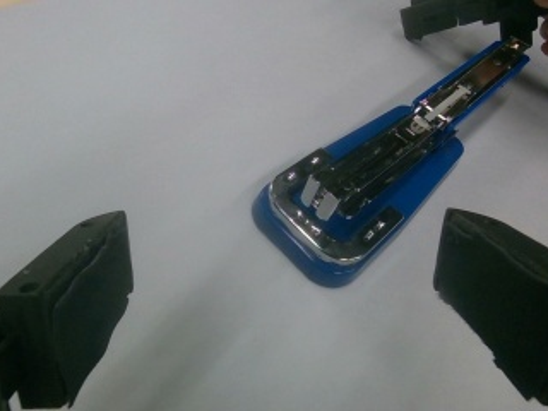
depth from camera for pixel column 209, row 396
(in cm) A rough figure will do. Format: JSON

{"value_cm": 13}

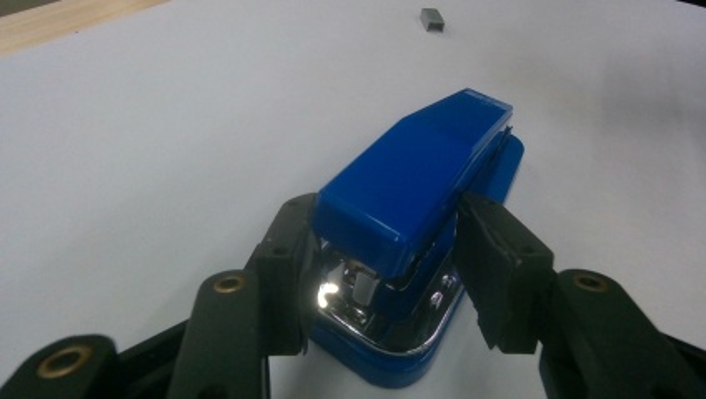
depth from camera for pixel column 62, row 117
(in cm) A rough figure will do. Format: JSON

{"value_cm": 17}

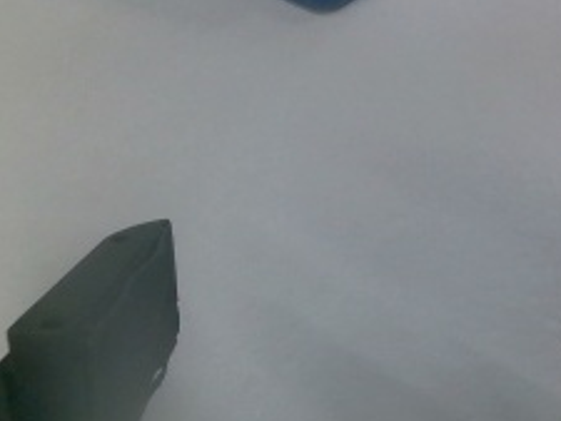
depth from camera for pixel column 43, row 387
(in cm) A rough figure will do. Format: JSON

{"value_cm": 7}

